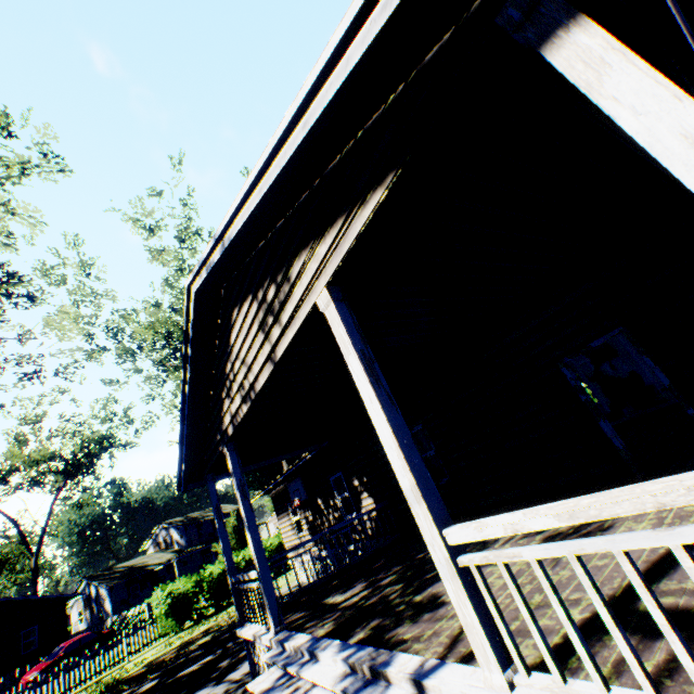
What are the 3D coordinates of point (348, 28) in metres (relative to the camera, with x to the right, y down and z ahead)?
(0.01, -1.85, 2.02)

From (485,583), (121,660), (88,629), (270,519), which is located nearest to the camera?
(485,583)

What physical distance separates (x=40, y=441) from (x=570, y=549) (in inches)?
2227

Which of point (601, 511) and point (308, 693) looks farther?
point (308, 693)

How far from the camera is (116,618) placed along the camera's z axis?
1342 inches

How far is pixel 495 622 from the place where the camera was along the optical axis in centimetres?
251

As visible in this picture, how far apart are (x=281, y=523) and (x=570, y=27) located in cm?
2037

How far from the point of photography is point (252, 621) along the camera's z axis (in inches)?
288

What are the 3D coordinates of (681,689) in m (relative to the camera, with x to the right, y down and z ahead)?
(1.82, 1.87, 1.89)

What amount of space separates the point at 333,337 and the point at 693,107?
3766 millimetres

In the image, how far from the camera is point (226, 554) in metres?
8.27

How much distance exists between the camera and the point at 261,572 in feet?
20.6

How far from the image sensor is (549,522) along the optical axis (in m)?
2.03

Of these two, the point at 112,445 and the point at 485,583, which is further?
the point at 112,445

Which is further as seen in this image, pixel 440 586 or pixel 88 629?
pixel 88 629

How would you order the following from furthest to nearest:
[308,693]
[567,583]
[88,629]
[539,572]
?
[88,629]
[308,693]
[567,583]
[539,572]

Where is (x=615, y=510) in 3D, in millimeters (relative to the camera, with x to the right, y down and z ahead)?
(1360, 827, 1758)

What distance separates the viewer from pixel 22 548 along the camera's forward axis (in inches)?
2391

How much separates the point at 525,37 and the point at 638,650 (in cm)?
378

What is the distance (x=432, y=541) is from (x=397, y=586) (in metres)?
4.06

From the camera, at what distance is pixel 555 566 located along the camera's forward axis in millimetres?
4004

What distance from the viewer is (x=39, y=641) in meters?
28.5

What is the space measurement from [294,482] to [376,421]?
1385cm
